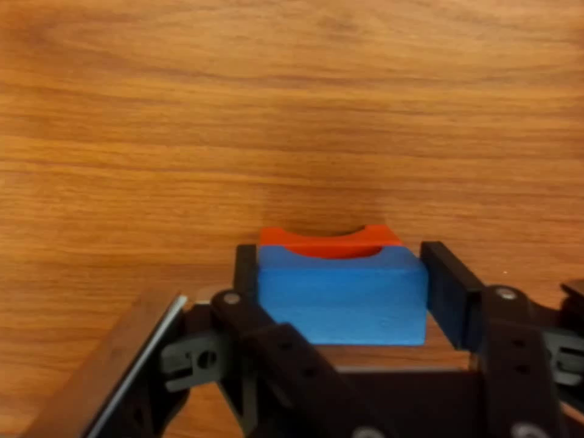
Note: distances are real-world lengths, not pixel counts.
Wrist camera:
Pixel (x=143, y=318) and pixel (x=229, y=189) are 4.6 in apart.
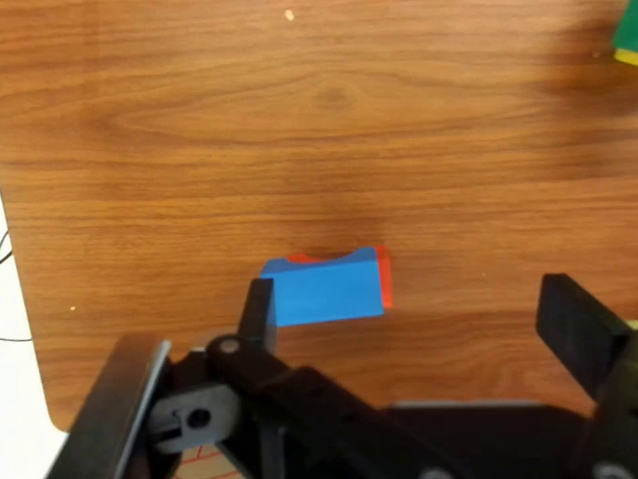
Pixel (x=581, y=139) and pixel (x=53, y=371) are 14.9 in apart.
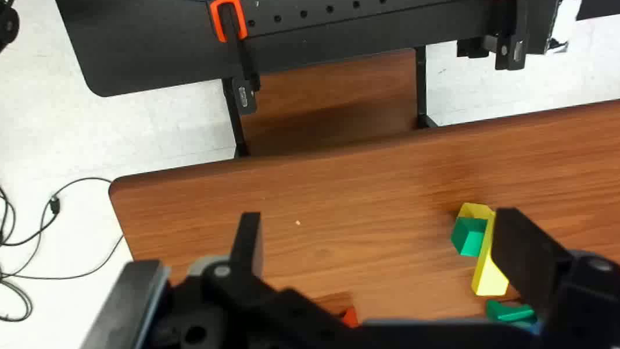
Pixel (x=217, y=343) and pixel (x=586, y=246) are 21.6 in apart.
